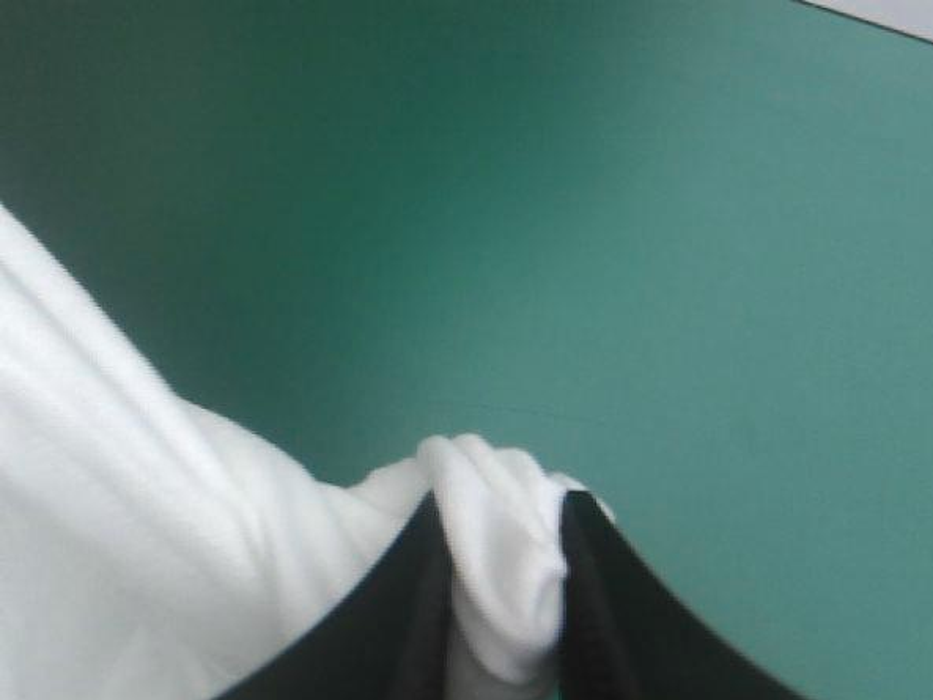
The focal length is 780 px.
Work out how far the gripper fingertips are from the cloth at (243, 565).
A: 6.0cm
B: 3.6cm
A
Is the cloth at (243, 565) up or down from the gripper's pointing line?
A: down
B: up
A
